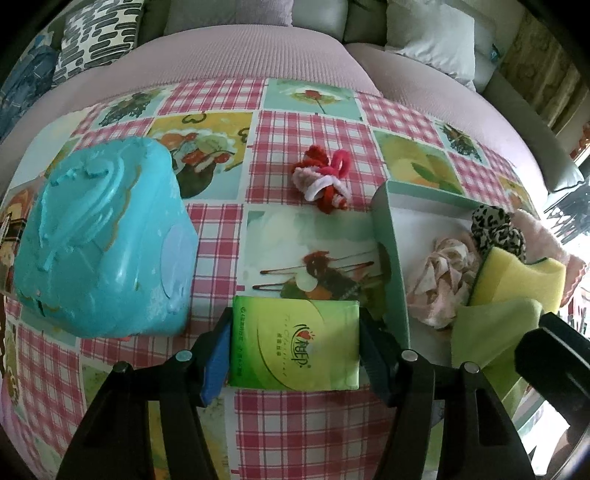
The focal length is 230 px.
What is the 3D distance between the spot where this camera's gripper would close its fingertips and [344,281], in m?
0.040

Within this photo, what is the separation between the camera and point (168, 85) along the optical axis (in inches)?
8.38

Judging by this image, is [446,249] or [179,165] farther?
[179,165]

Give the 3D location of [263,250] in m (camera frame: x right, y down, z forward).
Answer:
(-0.020, -0.002, 0.146)

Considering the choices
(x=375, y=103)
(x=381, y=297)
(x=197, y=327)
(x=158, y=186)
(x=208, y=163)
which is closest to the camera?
(x=158, y=186)

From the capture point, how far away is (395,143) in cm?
21.2

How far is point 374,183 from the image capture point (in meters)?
0.180

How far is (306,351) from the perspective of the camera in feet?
0.322

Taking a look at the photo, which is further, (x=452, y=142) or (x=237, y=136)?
(x=452, y=142)

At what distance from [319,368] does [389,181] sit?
12.9 cm

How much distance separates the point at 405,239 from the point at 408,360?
112 millimetres

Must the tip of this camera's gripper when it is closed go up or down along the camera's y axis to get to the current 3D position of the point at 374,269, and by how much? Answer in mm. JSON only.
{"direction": "up", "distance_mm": 24}

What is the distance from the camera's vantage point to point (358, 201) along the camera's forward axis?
0.560ft

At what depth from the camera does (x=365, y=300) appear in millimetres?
142

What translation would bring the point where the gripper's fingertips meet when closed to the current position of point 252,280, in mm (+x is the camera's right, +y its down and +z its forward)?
(-26, -18, 7)

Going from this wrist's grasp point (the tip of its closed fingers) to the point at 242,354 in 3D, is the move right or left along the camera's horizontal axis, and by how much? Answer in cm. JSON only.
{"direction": "left", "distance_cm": 2.3}

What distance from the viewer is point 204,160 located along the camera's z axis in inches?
6.61

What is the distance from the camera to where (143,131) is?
0.176 meters

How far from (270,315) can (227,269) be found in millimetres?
50

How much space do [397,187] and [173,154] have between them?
18.9 cm

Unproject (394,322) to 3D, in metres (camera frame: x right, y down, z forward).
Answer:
(0.061, 0.041, 0.122)

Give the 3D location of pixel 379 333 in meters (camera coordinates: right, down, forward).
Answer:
(0.038, 0.035, 0.091)

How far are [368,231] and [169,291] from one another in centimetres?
13.7

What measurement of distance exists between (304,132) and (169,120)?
145 millimetres

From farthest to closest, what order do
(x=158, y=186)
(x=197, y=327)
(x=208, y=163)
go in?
(x=208, y=163)
(x=197, y=327)
(x=158, y=186)

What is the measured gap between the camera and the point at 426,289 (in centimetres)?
11.4

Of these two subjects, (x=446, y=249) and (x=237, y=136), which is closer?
(x=446, y=249)
